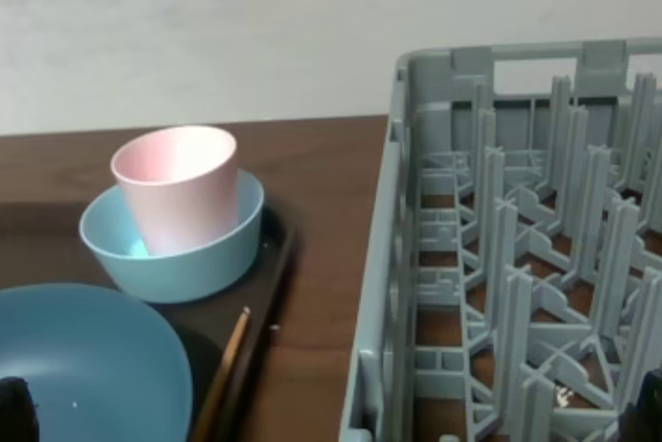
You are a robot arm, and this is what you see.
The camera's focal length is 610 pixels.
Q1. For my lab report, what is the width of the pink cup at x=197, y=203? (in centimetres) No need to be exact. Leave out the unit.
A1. 7

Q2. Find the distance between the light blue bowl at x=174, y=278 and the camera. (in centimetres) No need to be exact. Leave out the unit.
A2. 36

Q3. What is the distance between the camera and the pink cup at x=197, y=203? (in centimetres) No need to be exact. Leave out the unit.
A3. 35

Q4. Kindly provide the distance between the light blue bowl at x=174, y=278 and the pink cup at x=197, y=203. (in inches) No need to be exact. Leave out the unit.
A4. 2

